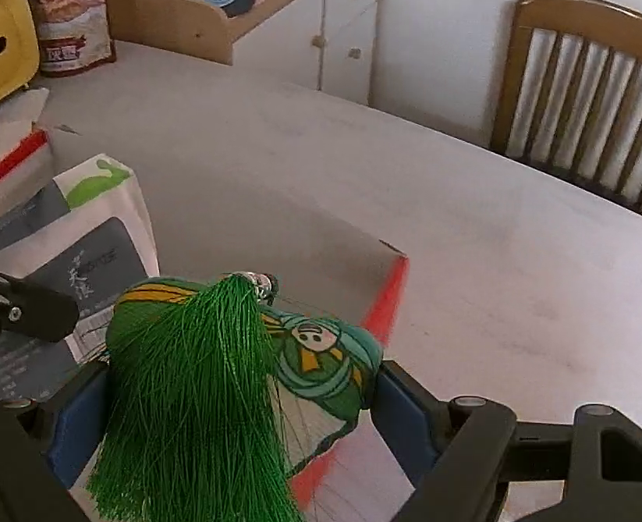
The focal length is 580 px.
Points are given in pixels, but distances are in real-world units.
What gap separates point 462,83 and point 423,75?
9.0cm

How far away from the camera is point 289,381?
0.392 ft

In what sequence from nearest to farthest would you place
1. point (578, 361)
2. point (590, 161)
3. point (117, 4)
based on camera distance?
point (578, 361)
point (117, 4)
point (590, 161)

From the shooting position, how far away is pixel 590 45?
943 millimetres

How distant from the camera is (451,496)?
0.069 metres

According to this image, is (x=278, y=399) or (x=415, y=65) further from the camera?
(x=415, y=65)

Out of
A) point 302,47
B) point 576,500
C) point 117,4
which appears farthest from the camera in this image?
point 302,47

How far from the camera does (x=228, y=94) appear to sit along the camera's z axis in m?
0.616

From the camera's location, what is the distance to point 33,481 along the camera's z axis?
2.57 inches

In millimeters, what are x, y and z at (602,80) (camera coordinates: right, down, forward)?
(530, -323, 959)

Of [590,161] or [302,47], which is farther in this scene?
[590,161]

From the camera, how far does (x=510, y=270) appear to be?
0.465m

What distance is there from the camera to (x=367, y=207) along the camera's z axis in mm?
504

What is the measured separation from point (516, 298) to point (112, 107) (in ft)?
1.482

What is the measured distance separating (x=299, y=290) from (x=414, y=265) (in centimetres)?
12.3

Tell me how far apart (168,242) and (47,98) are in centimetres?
33.1

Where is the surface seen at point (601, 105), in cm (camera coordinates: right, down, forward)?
(53.7, -28.3, 98.7)

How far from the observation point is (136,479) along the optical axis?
0.365 ft

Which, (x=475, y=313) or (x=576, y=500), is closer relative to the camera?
(x=576, y=500)

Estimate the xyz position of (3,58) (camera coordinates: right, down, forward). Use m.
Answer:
(-0.339, -0.220, 0.539)

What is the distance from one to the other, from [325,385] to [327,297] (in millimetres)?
246

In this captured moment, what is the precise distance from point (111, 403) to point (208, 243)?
277 mm

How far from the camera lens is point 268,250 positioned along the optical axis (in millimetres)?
367
